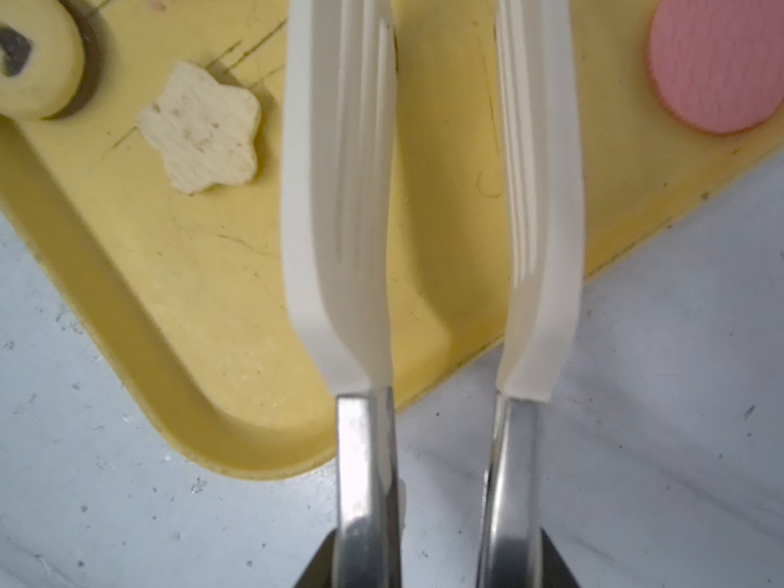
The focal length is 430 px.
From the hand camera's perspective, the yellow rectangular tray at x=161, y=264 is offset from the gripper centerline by 4 cm up.
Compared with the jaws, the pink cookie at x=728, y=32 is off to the right.
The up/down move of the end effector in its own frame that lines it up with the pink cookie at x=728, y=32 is 10 cm up.
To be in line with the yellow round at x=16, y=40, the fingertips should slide 11 cm to the left.
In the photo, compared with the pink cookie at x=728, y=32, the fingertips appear lower.
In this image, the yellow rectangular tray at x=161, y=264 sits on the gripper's left.
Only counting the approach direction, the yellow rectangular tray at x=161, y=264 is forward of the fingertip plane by 5 cm.
